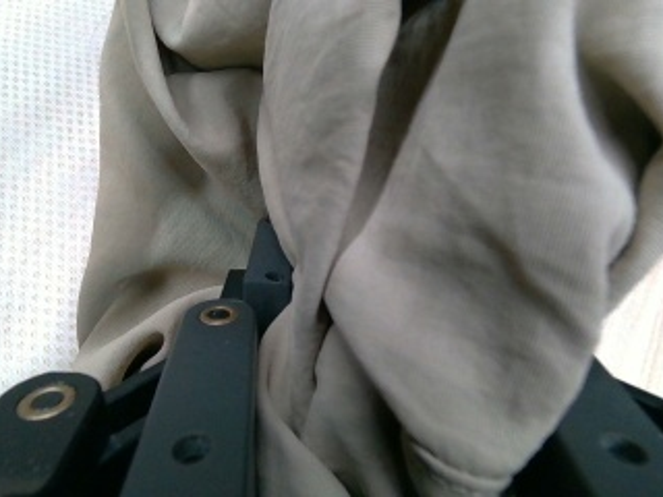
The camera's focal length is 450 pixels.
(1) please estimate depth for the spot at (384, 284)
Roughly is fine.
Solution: Close to 6 centimeters.
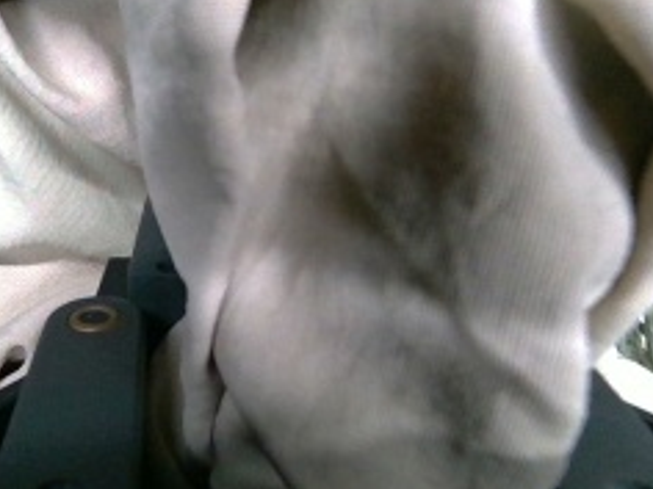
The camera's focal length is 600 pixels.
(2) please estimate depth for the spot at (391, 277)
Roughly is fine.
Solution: Close to 6 centimeters.
